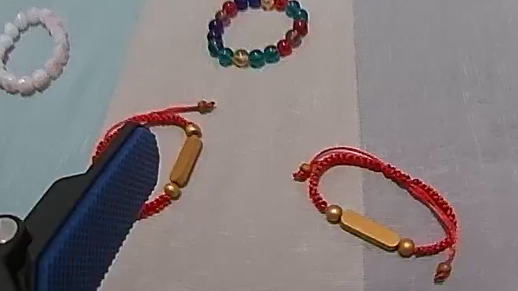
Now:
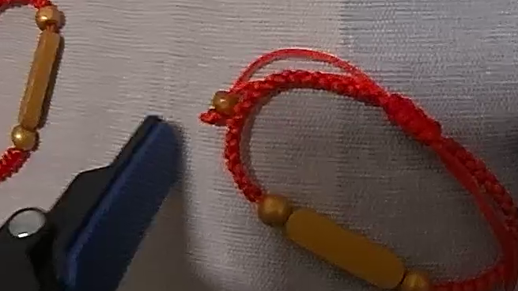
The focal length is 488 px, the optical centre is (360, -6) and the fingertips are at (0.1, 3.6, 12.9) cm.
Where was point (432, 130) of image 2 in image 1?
[408, 179]
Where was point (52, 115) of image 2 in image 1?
[193, 178]
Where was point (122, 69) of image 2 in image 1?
[241, 157]
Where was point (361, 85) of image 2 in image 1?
[372, 161]
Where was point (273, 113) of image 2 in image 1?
[329, 174]
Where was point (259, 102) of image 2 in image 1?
[322, 170]
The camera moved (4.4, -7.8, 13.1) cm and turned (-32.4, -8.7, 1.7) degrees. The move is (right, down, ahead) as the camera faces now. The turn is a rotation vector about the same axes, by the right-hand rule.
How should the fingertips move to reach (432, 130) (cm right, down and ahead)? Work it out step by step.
In image 1: (408, 179)
Lens distortion: large, but it mostly cancels out here
Corrected for the turn = (408, 179) rotated by (32.4, 8.7, -1.7) degrees = (484, -109)
Shift in y = -109 - 130 = -239 px
Pixels from centre = -109 - (-6) = -103 px
Depth = (focal length * move down - pixels from centre * move ahead) / shift = (488 * (-7.8) - (-103) * 13.1) / (-239) = (-3806.4 - (-1349.3)) / (-239) = -2457.1 / (-239) = 10.3 cm
Right of the camera ≈ 1.6 cm
Down from the camera ≈ 3.0 cm
From the fingertips = (right, down, depth) - fingertips = (1.6, 3.0, 10.3) - (0.1, 3.6, 12.9) = (1.5, -0.6, -2.6) cm
Is that point where the fingertips would close? maybe
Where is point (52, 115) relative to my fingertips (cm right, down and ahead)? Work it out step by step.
In image 1: (193, 178)
Lens distortion: too large to triangulate
Depth by eye ≈ 12.1 cm
Right of the camera ≈ -9.2 cm
Down from the camera ≈ 3.6 cm
From the fingertips = (right, down, depth) - fingertips = (-9.2, 3.6, 12.1) - (0.1, 3.6, 12.9) = (-9.3, 0.0, -0.8) cm
Is that point where the fingertips would close? no
